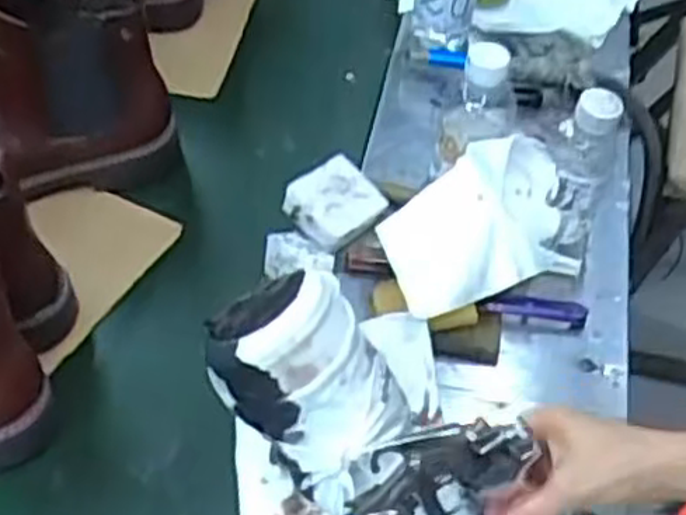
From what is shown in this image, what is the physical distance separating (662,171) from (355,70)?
336 millimetres

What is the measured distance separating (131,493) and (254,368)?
16.7cm

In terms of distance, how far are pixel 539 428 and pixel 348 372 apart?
12.2cm

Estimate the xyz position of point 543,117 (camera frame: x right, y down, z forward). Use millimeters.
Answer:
(180, -126, 814)

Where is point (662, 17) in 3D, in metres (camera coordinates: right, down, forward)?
(0.518, -0.389, 1.454)

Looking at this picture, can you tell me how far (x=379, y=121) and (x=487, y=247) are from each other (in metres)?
0.199

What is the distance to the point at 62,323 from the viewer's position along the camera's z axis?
699 mm

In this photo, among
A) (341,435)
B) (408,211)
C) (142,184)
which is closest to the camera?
(341,435)

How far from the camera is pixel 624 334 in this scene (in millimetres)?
684

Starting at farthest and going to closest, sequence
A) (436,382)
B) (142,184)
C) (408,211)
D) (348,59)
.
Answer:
(348,59) → (142,184) → (408,211) → (436,382)

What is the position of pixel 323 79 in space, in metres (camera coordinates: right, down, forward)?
(-0.018, -0.176, 0.918)

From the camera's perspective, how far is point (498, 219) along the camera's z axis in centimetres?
68.3

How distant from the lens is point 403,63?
0.875m

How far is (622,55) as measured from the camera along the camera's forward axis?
3.030 ft

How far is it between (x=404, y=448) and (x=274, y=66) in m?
0.521

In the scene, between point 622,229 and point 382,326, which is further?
point 622,229

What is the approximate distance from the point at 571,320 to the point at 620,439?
17.7 centimetres

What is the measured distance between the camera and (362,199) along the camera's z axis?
722mm

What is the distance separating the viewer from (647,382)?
1629 millimetres

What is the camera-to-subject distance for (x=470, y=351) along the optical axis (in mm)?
668

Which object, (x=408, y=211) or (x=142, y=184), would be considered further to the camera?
(x=142, y=184)

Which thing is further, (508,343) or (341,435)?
(508,343)

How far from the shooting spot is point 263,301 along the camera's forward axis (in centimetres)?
54.8
